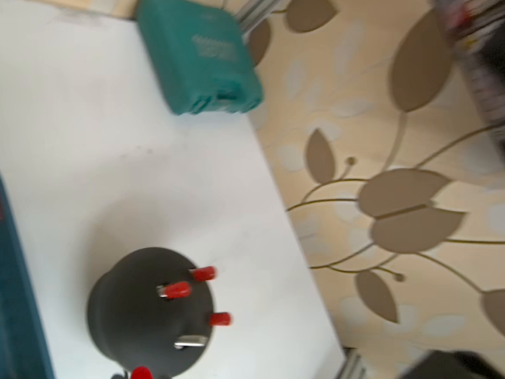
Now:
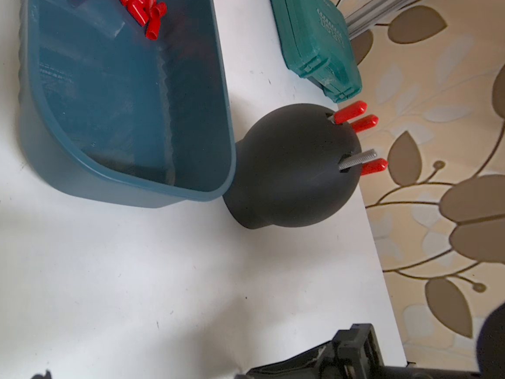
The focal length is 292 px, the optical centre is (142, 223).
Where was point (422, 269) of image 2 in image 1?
[350, 264]
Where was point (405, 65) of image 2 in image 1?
[305, 56]
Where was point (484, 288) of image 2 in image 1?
[403, 278]
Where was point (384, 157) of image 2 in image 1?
[301, 157]
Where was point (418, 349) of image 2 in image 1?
[357, 335]
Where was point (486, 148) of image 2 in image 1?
[389, 142]
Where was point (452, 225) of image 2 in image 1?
[370, 220]
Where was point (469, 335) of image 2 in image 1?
[396, 321]
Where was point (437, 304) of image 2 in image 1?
[366, 294]
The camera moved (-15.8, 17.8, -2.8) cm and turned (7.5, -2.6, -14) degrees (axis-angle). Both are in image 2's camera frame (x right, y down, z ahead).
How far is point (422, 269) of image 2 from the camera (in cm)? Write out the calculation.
Same point in image 1: (350, 264)
Lens distortion: small
Without the rotation = (350, 264) rotated by (-7.5, 2.6, 14) degrees = (357, 361)
Disparity in y = 361 − 269 = 92 px
Pixels from centre = 361 − 223 = 138 px
Depth = (focal length × move down − pixels from centre × move ahead) ÷ disparity = (292 × 17.8 − 138 × (-2.8)) ÷ 92 = (5197.6 − (-386.4)) ÷ 92 = 5584 ÷ 92 = 60.7 cm
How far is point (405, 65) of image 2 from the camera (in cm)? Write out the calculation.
Same point in image 1: (305, 56)
Lens distortion: small, but non-square pixels can throw off triangulation
Depth ≈ 64.2 cm
